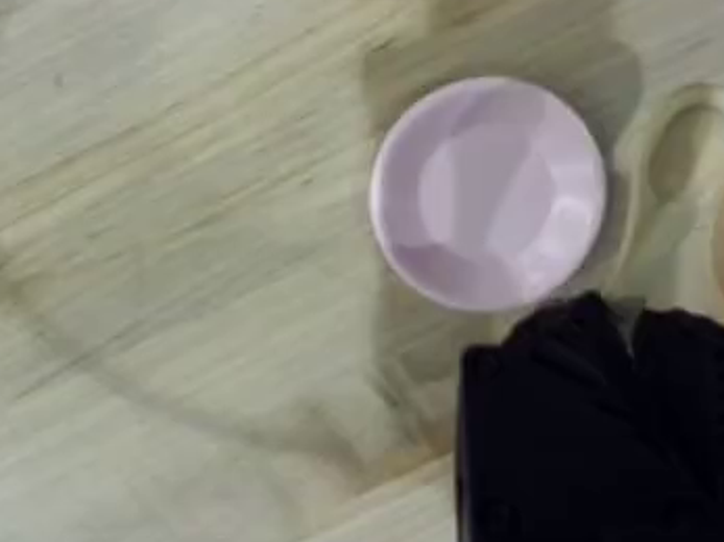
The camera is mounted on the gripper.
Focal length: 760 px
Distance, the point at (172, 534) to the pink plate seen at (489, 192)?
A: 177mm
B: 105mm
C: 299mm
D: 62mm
A
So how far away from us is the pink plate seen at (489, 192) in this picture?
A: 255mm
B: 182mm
A
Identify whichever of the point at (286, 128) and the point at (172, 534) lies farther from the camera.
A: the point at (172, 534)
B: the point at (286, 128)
A
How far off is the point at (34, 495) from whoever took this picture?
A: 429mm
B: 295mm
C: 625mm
B
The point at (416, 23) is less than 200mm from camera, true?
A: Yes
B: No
B
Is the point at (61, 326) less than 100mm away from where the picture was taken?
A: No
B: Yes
A
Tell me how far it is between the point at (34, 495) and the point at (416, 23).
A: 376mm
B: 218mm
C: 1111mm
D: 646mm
B
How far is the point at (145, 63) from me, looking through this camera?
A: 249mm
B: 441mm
A
